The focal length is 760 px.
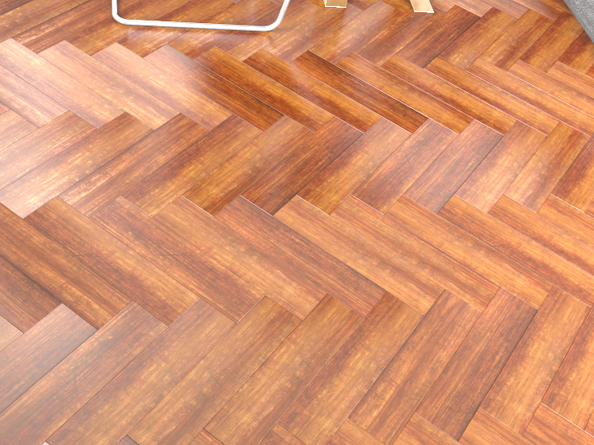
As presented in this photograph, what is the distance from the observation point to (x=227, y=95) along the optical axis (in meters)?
2.82

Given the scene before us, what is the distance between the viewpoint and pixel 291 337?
2.15 meters

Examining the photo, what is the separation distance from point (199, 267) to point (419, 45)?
1576mm

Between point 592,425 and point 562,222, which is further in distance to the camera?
point 562,222

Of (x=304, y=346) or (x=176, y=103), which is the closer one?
(x=304, y=346)

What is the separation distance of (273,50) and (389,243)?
3.44 feet

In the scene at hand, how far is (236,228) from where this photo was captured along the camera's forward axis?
239 centimetres

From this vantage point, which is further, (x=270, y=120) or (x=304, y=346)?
(x=270, y=120)

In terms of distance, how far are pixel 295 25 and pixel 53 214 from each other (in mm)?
1413

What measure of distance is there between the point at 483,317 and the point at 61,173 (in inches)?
54.8

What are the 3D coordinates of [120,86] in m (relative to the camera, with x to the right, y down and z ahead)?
(-0.64, -0.49, 2.75)

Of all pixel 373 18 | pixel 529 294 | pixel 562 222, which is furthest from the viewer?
pixel 373 18

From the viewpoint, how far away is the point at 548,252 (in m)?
2.56

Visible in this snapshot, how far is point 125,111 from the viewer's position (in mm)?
2670

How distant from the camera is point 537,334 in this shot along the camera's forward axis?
231 centimetres

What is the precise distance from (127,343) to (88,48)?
1.32 m

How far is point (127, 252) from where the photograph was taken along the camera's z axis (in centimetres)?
225

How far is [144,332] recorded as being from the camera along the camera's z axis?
2.08 metres

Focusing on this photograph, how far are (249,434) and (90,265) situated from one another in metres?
0.68

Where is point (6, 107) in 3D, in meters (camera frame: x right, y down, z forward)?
(-0.98, -0.39, 2.58)

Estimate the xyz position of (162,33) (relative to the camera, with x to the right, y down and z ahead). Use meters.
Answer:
(-0.53, -0.74, 3.01)

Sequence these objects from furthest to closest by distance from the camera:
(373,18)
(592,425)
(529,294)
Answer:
1. (373,18)
2. (529,294)
3. (592,425)

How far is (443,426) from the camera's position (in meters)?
2.04
